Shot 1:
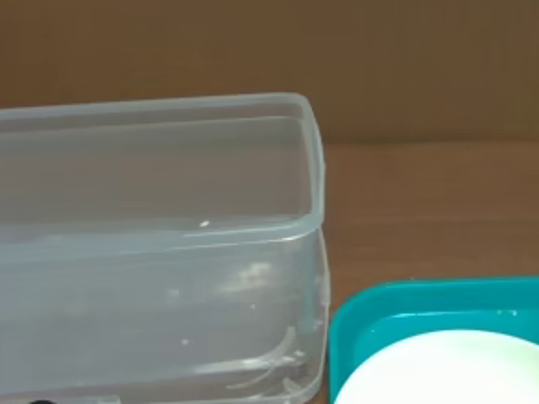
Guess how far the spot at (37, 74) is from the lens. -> It's about 0.625 meters away.
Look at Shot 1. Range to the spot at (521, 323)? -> 0.346 meters from the camera.
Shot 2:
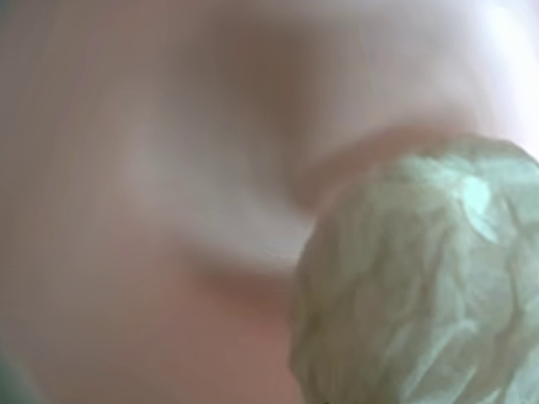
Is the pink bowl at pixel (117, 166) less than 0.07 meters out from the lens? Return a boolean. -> false
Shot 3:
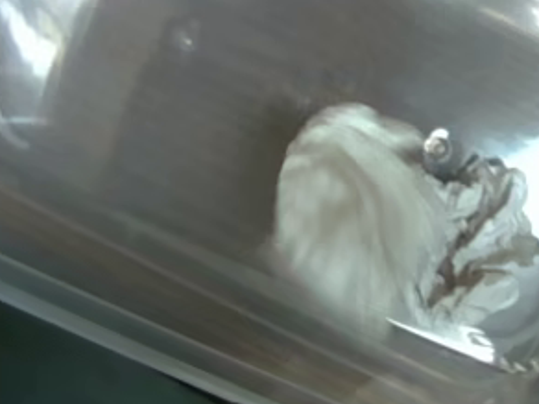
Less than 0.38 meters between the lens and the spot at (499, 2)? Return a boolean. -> true
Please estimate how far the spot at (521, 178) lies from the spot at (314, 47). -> About 0.104 meters, straight-line.
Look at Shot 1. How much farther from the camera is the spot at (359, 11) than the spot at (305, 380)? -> 0.237 meters.
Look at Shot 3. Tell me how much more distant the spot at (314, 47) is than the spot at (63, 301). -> Something like 0.079 meters.
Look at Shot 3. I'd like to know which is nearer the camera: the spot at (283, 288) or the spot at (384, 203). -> The spot at (384, 203) is closer.
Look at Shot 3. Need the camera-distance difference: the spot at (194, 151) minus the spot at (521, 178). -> 0.051 meters behind.
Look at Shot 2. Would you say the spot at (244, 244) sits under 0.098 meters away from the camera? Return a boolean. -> false
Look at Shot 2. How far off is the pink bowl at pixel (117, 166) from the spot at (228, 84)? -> Around 0.029 meters, point to point.
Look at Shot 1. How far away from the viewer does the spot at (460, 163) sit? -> Maybe 0.553 meters.
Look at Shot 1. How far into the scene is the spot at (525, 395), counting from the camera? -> I'd estimate 0.265 meters.
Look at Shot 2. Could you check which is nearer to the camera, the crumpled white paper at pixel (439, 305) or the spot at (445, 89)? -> The crumpled white paper at pixel (439, 305) is in front.
